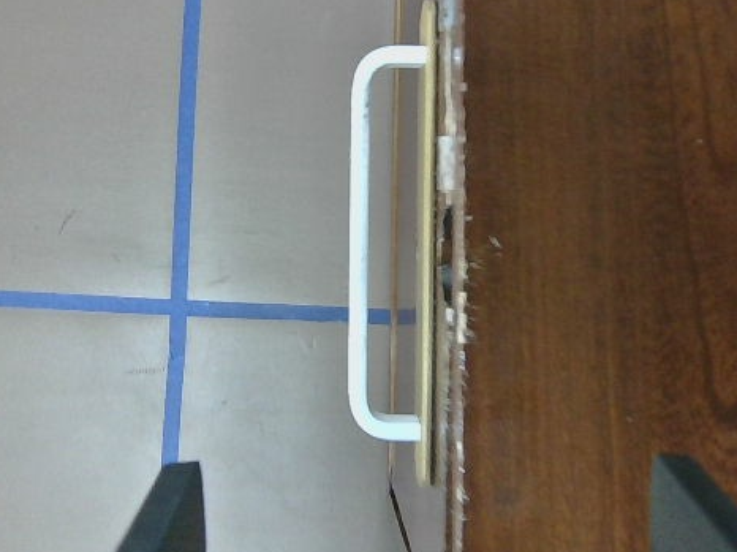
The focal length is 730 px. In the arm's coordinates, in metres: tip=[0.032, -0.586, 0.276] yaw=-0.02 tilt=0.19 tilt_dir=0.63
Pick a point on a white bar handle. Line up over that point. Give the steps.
White bar handle: at (383, 426)
Where the gripper would land: (315, 304)
Error right in the picture ≈ 0.017 m
Error up in the picture ≈ -0.034 m
Picture right, in the arm's axes = (cos(yaw), sin(yaw)) = (cos(-0.02), sin(-0.02)) = (1.000, -0.020)
Picture up, in the arm's axes = (-sin(yaw), cos(yaw)) = (0.020, 1.000)
Move = error right * picture right + error up * picture up = 0.017 * (1.000, -0.020) + (-0.034) * (0.020, 1.000) = (0.016, -0.034) m
Target = tip + move = (0.032, -0.586) + (0.016, -0.034) = (0.048, -0.620) m
Length of the move = sqrt(0.016^2 + (-0.034)^2) = 0.038 m
Lined up already (within 0.02 m)? 0.038 >= 0.02, so no
